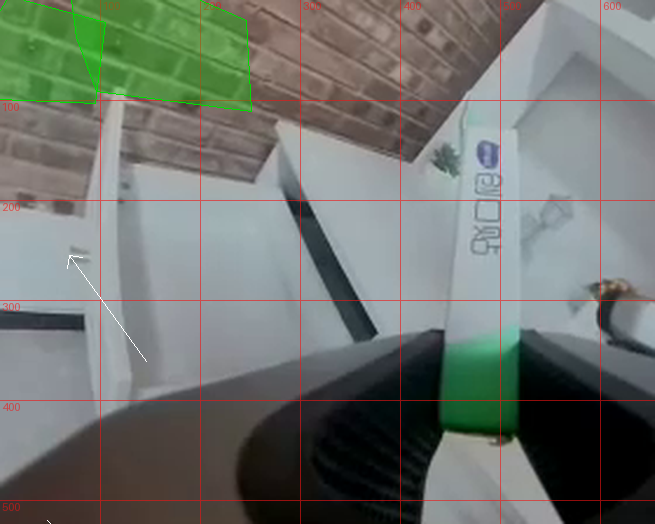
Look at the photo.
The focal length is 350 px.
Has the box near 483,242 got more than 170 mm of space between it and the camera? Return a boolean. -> False
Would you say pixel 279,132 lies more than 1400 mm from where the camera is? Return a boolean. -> False
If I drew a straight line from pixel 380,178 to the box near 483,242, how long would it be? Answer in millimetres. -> 578 mm
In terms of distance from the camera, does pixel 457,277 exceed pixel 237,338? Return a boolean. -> False
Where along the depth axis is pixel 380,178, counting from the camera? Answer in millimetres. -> 659 mm
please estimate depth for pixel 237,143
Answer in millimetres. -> 746 mm
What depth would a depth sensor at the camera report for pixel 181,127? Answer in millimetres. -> 670 mm
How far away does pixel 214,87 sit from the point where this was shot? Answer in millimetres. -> 624 mm
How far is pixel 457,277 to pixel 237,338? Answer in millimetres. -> 435 mm
